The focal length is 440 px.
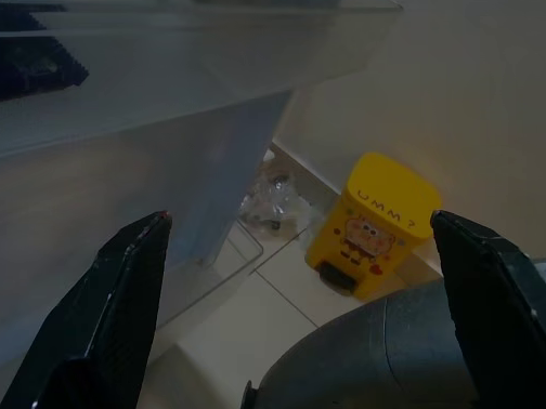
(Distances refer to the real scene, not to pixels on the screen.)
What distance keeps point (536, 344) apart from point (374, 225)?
3.062ft

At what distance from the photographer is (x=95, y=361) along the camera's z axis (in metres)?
0.07

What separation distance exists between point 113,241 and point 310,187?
1.22 meters

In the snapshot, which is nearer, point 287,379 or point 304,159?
point 287,379

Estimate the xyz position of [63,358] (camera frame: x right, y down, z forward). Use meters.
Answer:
(-0.033, 0.024, 0.068)

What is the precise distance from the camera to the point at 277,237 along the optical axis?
117.0 centimetres

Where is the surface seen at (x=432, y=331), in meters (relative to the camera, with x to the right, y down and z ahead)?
(0.113, 0.090, 0.308)

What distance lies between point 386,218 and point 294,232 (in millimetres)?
317

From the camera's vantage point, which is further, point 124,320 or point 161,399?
point 161,399

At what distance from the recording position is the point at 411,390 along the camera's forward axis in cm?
32.2

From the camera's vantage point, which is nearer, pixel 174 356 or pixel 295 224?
pixel 174 356

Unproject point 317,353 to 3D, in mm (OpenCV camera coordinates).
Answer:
(41, 133, 394)

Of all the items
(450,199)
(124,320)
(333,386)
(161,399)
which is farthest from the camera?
(450,199)

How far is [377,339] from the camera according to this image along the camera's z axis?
33.8 centimetres

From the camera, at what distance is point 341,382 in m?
0.36

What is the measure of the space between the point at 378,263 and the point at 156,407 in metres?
0.57

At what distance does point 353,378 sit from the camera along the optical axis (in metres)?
0.35

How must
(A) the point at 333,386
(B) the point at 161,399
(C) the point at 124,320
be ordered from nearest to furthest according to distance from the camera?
(C) the point at 124,320, (A) the point at 333,386, (B) the point at 161,399

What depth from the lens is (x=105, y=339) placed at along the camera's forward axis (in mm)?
73

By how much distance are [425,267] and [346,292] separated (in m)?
0.24

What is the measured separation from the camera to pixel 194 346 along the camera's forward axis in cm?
87.3

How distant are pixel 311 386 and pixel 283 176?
2.932ft

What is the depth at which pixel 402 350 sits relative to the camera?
1.053ft
